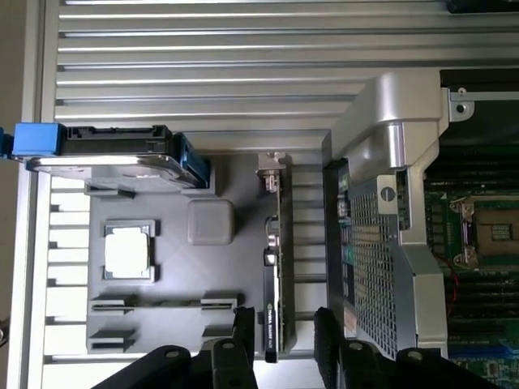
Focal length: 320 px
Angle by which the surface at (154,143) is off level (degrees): 2 deg
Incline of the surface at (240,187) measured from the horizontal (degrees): 1 deg
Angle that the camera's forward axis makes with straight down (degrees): 6 deg
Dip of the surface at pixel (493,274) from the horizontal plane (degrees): 1 deg
